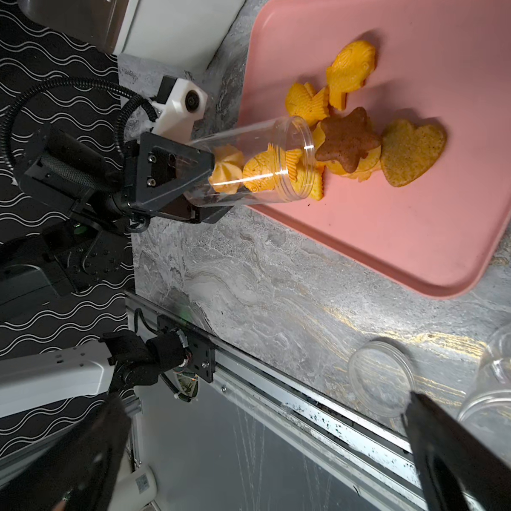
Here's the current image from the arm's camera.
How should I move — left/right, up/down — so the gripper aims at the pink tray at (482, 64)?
right 15.4 cm / up 10.8 cm

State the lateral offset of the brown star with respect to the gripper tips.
right 6.7 cm

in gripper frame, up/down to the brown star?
up 6.0 cm

